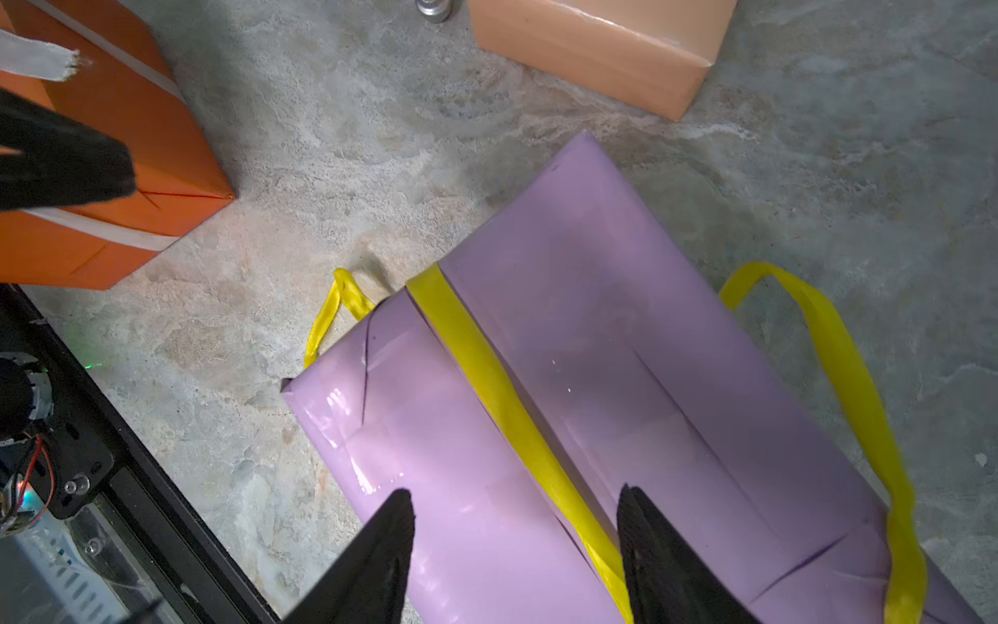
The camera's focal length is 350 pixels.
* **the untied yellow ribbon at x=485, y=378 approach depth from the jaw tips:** 2 in
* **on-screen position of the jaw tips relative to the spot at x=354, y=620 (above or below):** above
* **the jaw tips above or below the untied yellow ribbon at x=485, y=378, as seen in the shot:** below
